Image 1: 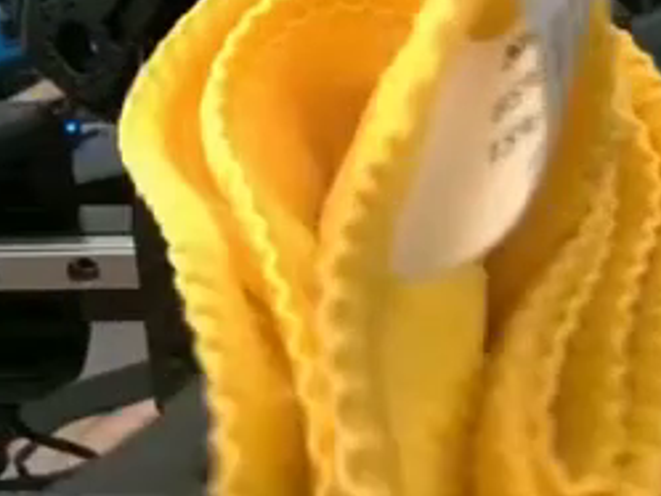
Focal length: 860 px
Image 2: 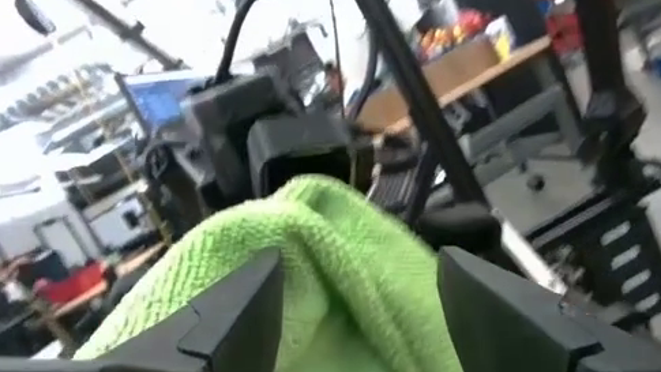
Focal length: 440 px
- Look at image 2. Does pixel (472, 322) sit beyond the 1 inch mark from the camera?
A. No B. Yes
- B.
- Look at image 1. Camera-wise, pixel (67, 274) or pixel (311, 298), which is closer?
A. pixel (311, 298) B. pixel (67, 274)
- A.
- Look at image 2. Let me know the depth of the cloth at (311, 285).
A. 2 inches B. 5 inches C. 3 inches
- B.
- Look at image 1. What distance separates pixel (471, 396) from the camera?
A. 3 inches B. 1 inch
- A.
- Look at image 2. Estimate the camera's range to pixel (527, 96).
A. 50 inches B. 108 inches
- B.
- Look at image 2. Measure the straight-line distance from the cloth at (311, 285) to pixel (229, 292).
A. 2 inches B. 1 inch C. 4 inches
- A.
